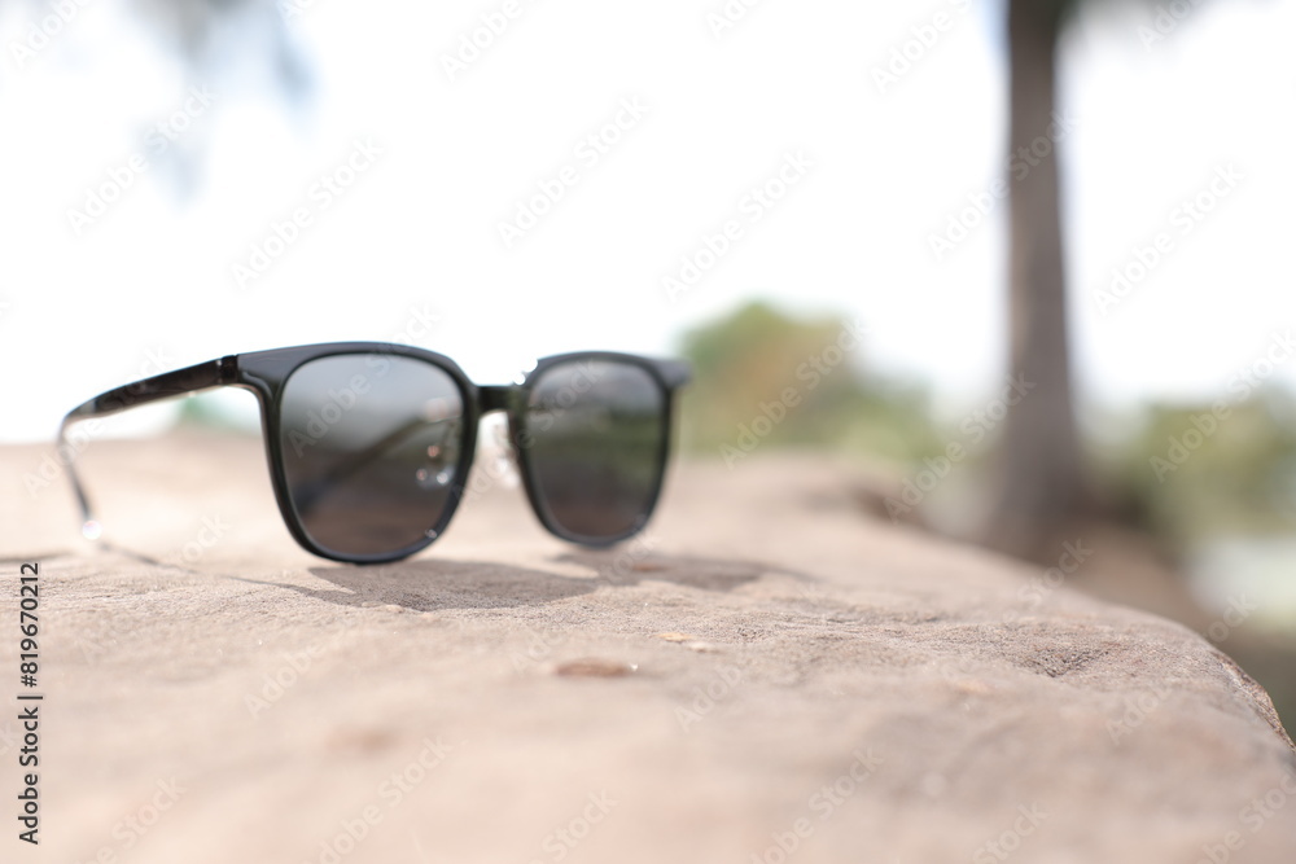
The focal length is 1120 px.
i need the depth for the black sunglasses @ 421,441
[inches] 11.8 inches.
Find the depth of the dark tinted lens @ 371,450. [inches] Roughly 11.5 inches from the viewpoint.
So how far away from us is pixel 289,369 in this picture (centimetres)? 26.4 centimetres.
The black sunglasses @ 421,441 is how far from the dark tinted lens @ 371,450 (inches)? I'd say 0.6 inches.
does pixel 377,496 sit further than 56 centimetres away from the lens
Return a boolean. False
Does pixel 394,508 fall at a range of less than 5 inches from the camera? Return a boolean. False
